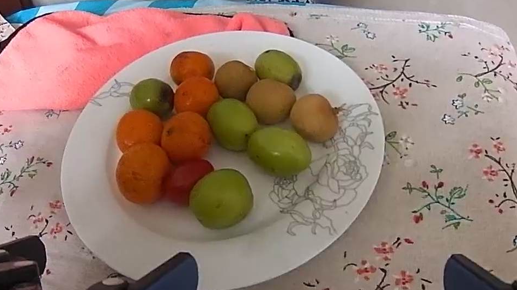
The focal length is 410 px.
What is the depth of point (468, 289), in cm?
10.7
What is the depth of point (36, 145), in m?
0.256
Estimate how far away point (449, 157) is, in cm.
25.2
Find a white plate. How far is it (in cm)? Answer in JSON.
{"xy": [299, 213], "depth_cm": 21.3}
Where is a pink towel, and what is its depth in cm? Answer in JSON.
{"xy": [58, 61], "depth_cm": 27.9}
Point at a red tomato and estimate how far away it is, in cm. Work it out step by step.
Position in the image: (188, 173)
Edge pixels: (169, 200), (200, 158)
Apparent size = √((200 − 169)² + (200 − 158)²) = 52 px
Actual size ≈ 2.9 cm
Distance = focal length × actual size ÷ apparent size = 410 × 2.9 ÷ 52 = 22.9 cm
